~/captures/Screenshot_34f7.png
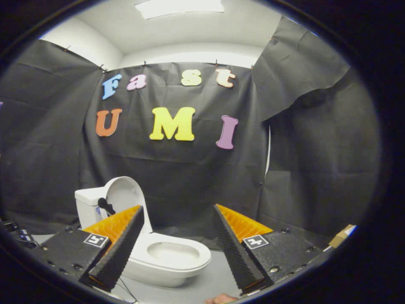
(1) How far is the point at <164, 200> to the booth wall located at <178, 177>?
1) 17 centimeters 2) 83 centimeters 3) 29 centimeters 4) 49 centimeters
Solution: 3
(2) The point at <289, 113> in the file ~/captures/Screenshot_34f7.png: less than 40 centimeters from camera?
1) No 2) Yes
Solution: 1
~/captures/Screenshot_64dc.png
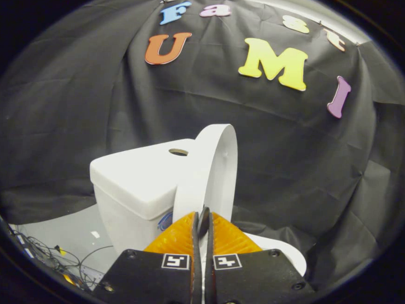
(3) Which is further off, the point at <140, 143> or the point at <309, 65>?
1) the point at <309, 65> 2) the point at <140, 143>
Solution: 2
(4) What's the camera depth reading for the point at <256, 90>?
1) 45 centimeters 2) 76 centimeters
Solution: 2
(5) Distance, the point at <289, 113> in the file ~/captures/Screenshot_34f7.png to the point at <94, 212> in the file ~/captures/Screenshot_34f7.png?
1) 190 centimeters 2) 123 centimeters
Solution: 2
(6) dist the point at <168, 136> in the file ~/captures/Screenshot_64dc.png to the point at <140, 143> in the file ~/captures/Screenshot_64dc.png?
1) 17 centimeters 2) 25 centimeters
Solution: 2
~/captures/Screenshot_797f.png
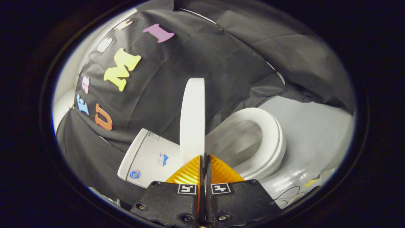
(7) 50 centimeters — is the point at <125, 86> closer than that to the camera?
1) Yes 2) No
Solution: 2
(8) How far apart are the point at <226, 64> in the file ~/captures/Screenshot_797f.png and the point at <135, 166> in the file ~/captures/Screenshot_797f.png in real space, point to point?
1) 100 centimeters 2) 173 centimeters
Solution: 1
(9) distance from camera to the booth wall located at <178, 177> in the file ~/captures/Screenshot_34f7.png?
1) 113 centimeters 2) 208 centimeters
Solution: 1
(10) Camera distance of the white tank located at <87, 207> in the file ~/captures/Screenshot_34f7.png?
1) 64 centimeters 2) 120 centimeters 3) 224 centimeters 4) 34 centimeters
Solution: 4
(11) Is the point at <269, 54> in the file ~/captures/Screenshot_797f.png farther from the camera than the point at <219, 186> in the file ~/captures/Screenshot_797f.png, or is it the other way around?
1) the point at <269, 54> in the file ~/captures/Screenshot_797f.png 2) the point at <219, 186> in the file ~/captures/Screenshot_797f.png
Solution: 1
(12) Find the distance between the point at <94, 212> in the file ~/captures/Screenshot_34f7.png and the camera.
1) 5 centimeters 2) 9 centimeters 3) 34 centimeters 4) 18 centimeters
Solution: 3
